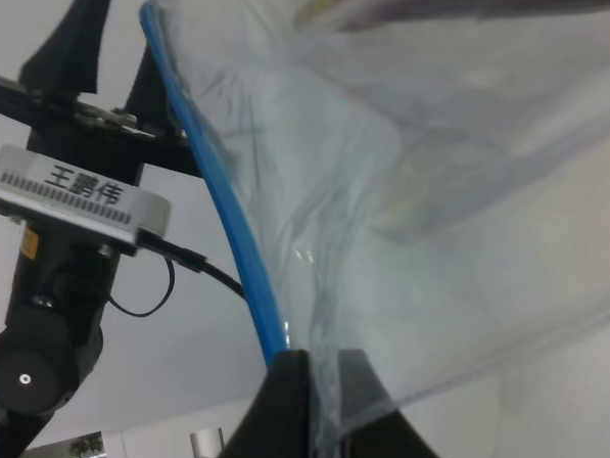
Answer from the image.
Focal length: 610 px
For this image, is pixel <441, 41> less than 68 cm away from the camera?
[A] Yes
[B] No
A
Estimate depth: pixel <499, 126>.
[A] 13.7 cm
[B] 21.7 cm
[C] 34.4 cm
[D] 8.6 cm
C
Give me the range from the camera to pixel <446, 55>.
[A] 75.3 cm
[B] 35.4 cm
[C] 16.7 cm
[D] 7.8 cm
B
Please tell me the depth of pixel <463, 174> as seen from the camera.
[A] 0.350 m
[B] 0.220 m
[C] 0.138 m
A
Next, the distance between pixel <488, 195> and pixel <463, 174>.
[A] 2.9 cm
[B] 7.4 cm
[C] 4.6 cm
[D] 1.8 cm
D
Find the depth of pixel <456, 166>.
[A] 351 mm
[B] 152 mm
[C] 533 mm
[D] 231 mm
A
